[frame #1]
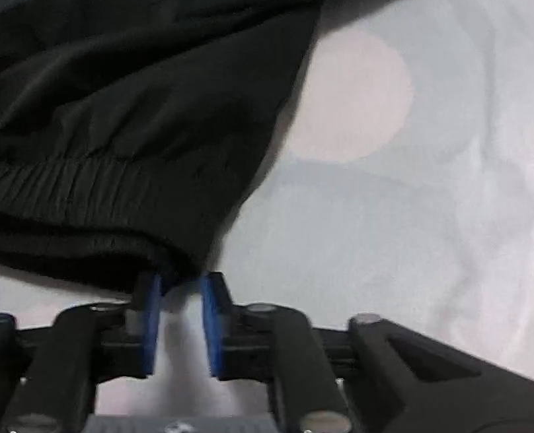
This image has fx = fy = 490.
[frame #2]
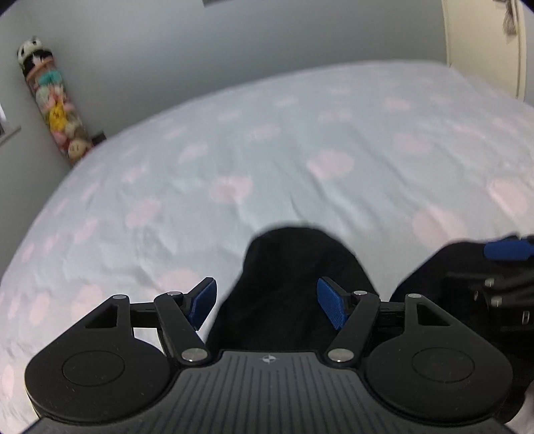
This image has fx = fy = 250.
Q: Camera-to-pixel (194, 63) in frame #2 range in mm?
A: about 1394 mm
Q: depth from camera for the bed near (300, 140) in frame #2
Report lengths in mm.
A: about 427 mm
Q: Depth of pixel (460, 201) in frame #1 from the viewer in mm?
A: about 194 mm
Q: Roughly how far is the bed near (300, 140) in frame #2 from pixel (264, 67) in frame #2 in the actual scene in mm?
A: about 1405 mm
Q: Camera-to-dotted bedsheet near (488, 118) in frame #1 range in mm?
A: about 207 mm
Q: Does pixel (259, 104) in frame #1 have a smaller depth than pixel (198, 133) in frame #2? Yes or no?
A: yes
